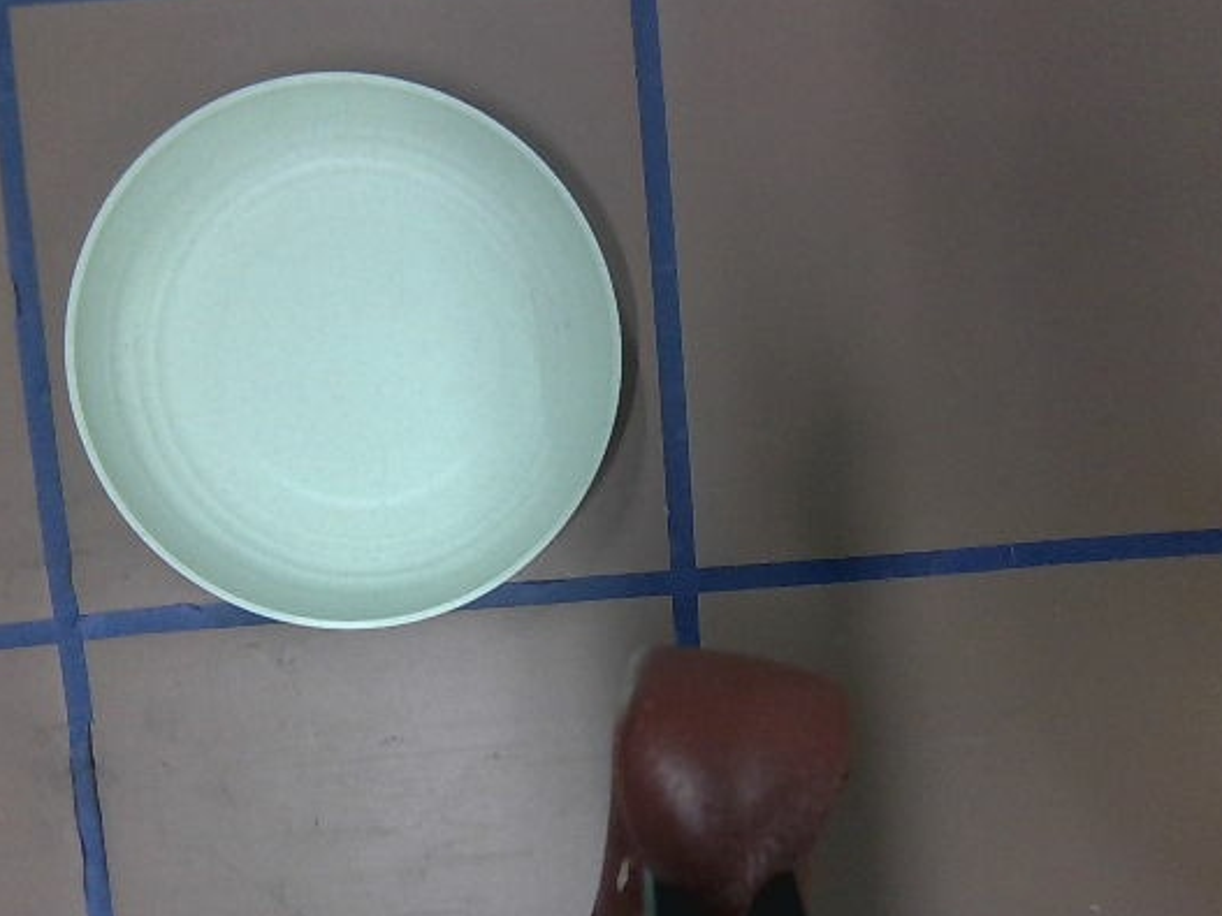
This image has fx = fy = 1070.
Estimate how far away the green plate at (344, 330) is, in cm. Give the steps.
True size ≈ 19.9 cm
Edge pixels: (343, 75), (343, 627)
Size in the image = 627 - 75 = 552 px
Depth = focal length * true size / size in the image = 1070 * 19.9 / 552 = 38.6 cm
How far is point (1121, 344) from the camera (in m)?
0.420
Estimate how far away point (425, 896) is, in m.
0.435
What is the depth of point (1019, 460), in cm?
42.3
